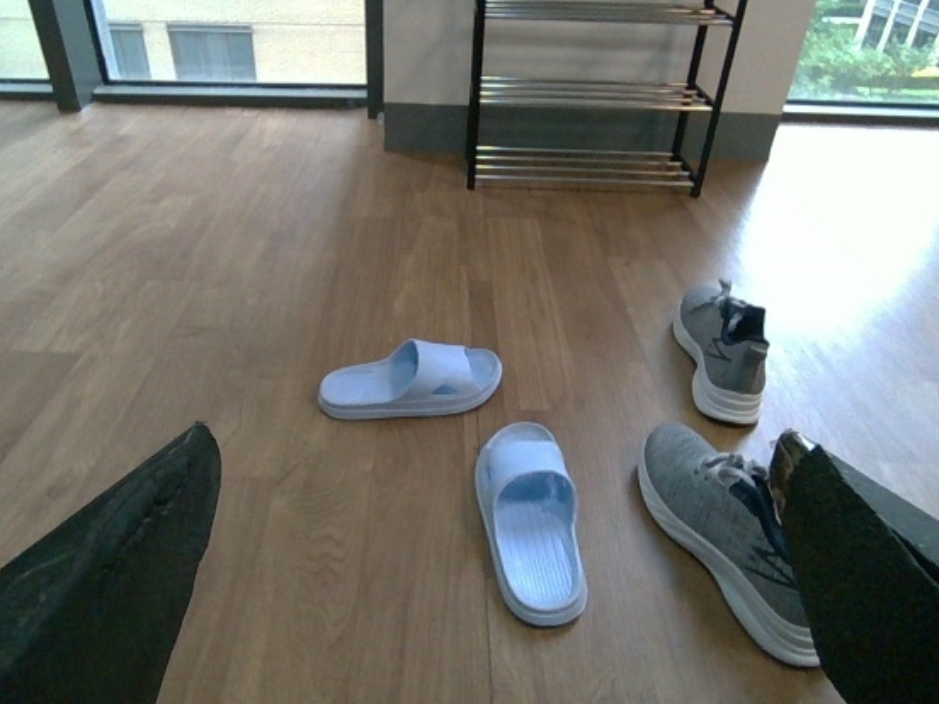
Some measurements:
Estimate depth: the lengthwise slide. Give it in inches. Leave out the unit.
26.2

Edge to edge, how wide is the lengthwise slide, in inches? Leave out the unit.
3.6

